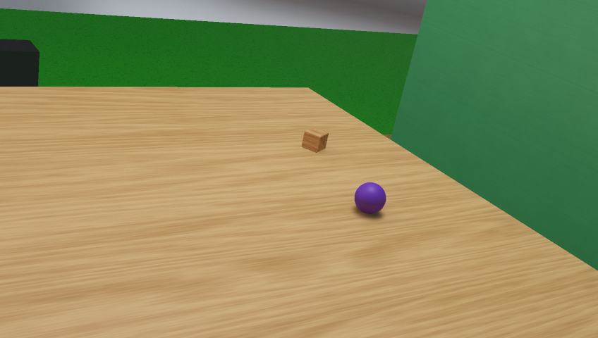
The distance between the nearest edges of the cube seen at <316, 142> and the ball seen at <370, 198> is 175 mm.
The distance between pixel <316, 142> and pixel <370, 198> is 217 mm.
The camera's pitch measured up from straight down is 67 deg.
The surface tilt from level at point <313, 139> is 90 deg.
